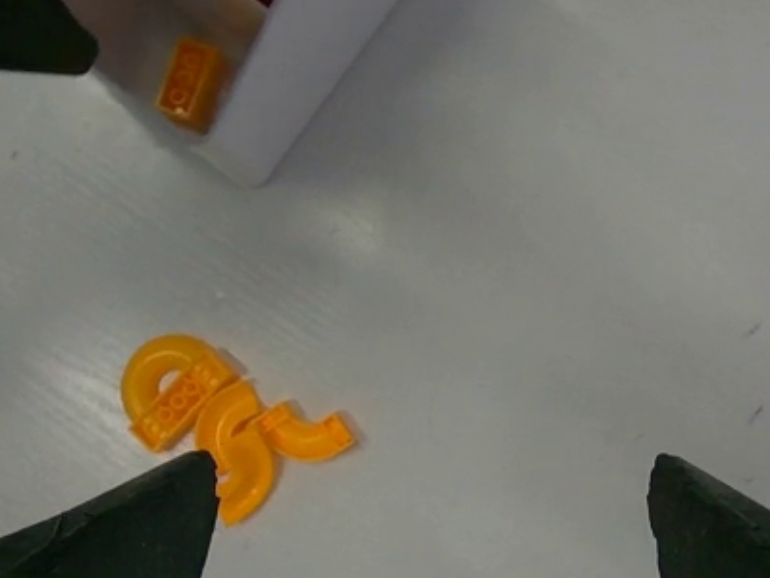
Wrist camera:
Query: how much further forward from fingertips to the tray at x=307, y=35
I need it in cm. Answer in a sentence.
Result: That'd be 18.0 cm.
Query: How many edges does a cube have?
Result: Twelve edges
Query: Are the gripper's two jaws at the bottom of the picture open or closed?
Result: They are open, with a wide gap between them.
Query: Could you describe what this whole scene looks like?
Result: A pale grey surface has a small cluster of orange plastic pieces toward the lower left. At the top left is part of a white container with an orange brick in it. Dark gripper parts show at the edges of the view.
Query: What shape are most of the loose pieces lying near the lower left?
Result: Most of them are curved, like arcs or short bent tubes.
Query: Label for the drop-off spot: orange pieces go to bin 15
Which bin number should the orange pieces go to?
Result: Bin 15
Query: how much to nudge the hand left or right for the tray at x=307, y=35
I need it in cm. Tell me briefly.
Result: 4.9 cm left, approximately.
